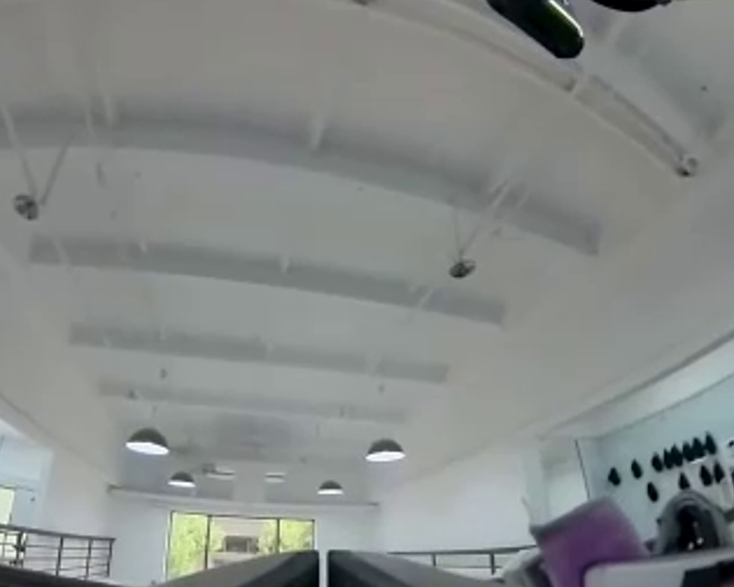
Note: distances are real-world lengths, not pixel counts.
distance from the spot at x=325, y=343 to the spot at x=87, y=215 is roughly eleven feet
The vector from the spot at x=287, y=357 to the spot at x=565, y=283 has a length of twelve feet.
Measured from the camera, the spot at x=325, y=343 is fifteen feet away.
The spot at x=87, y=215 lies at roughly nine feet from the camera.
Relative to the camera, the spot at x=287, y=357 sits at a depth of sixteen feet.
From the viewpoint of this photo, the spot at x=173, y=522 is seventeen feet away.
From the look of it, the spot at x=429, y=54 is seven feet from the camera.
